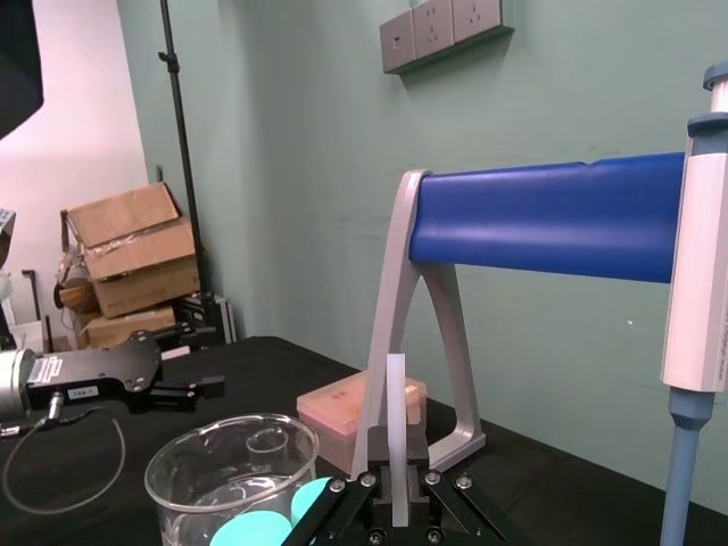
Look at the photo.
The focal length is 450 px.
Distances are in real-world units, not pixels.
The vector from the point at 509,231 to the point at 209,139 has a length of 1.57 meters.
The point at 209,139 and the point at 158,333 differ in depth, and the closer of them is the point at 158,333.
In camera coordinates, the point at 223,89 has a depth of 1.46 meters.
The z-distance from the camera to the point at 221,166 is 1.60 meters.
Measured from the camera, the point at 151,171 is 2.30 meters away.
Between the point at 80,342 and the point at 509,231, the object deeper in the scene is the point at 80,342.
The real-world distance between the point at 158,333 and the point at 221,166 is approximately 1.30 meters.
